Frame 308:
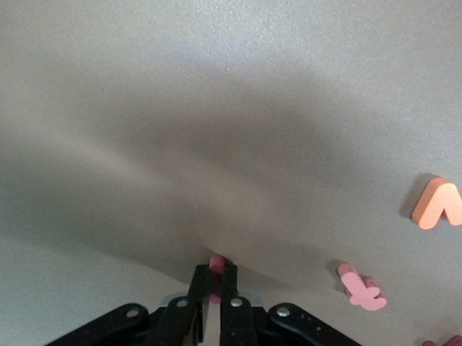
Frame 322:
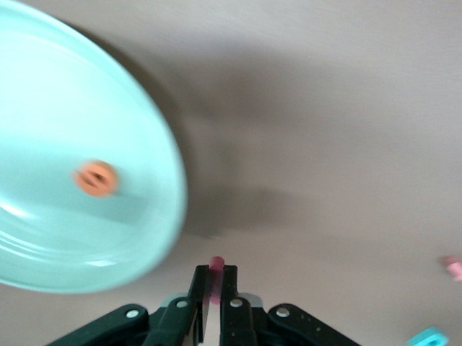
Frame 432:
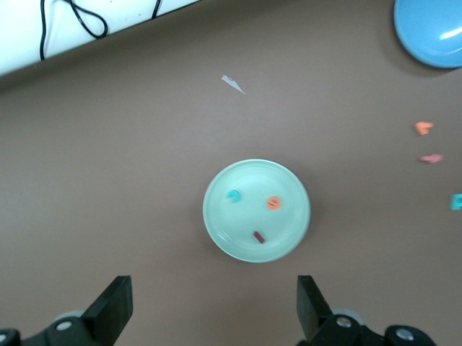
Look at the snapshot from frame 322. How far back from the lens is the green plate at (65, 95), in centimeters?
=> Roughly 16.7 centimetres
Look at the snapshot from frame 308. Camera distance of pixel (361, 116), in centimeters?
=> Roughly 12.7 centimetres
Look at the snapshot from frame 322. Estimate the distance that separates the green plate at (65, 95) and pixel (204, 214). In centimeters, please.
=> Roughly 12.3 centimetres
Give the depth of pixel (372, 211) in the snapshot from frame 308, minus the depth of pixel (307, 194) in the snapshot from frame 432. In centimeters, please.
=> -39.8 centimetres
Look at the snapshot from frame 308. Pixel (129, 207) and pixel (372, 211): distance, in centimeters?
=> Roughly 12.7 centimetres
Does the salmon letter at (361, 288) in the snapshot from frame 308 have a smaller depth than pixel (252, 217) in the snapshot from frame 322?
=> Yes
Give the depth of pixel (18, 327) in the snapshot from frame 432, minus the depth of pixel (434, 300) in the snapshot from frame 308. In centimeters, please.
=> 42.2 centimetres
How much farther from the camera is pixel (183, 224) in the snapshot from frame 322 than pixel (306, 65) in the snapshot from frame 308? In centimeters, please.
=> 10.3 centimetres
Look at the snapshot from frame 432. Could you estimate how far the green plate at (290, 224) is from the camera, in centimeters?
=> Roughly 53.7 centimetres
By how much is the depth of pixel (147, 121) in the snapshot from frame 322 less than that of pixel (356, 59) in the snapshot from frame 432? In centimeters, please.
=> 35.2 centimetres
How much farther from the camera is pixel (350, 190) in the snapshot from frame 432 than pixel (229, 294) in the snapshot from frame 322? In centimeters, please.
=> 41.1 centimetres
